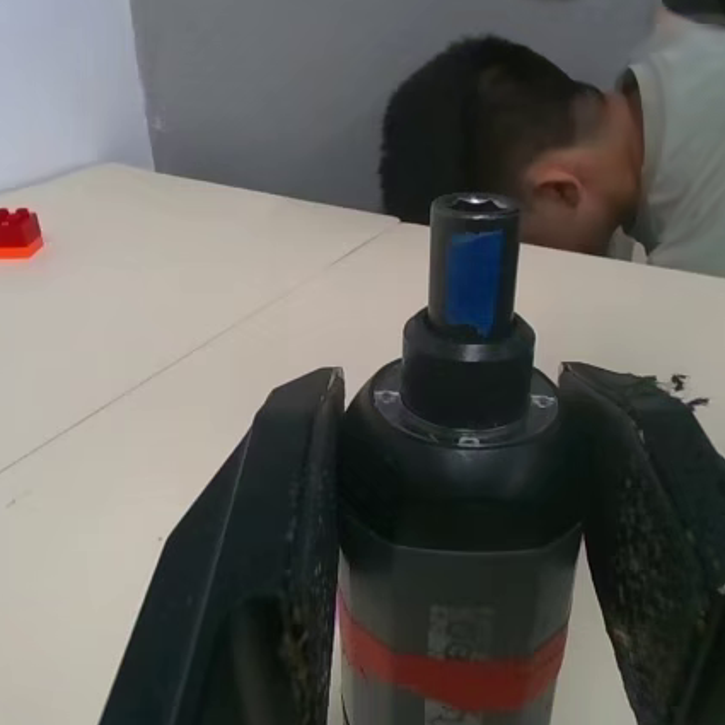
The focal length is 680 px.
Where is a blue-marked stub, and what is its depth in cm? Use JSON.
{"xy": [475, 255], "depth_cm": 7.5}
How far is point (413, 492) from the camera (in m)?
0.077
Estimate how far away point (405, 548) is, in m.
0.080
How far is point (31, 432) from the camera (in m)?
0.307
